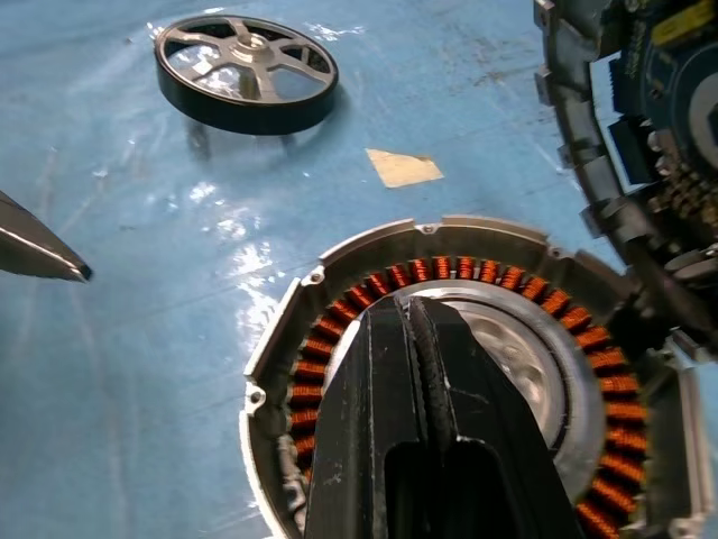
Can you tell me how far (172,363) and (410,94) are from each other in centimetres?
17.6

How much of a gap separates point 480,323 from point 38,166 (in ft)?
0.716

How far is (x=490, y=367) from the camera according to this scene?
2.83 inches

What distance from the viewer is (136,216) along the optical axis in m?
0.183

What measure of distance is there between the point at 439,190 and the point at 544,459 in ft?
0.462

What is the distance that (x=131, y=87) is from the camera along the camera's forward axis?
0.827 feet

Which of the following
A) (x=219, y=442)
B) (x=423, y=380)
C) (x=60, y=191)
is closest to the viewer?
(x=423, y=380)

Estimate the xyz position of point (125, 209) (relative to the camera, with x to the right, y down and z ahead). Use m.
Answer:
(-0.097, -0.026, 0.186)

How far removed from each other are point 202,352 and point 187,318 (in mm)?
15

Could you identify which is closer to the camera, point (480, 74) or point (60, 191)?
point (60, 191)

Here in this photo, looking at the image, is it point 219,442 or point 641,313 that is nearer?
point 641,313

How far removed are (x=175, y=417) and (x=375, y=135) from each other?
0.488 ft

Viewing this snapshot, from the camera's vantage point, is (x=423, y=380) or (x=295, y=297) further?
(x=295, y=297)

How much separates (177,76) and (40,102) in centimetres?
12.4

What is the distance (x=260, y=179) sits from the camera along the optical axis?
0.194 m

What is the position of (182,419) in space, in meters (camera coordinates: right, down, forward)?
(-0.052, 0.044, 0.132)

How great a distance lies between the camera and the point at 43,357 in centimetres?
14.6

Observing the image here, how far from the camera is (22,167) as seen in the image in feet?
0.691

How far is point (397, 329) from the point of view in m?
0.082

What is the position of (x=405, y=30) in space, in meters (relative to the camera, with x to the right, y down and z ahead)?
(0.032, -0.151, 0.278)

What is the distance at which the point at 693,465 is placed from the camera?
0.279 ft

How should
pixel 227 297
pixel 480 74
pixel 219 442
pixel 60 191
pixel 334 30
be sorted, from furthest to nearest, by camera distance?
pixel 334 30 → pixel 480 74 → pixel 60 191 → pixel 227 297 → pixel 219 442

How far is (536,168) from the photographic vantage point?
0.190m
